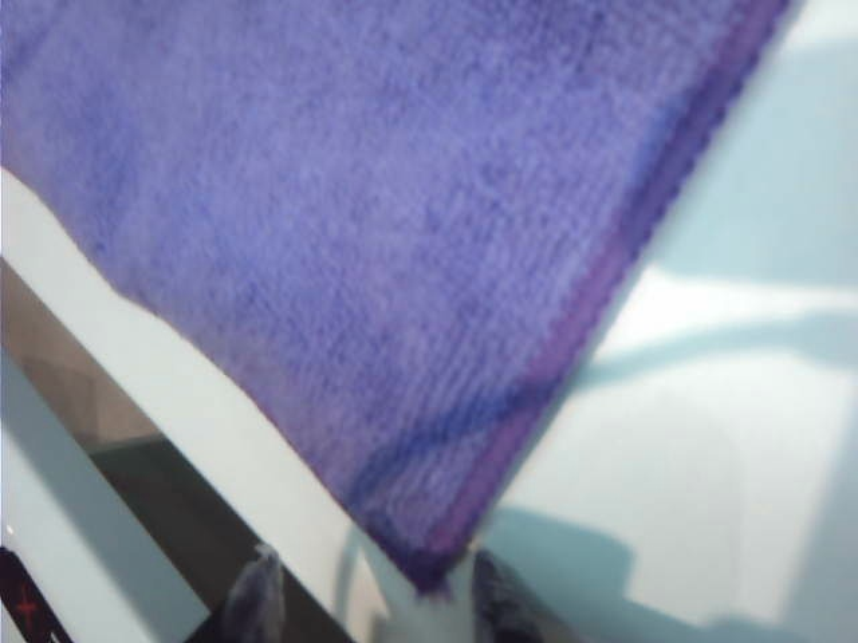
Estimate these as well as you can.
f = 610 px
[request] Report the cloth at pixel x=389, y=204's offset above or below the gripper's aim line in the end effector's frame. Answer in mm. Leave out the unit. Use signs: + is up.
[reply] 45
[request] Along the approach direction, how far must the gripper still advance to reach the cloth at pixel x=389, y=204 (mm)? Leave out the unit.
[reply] 36
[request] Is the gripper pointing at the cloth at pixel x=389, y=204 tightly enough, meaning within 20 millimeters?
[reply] no
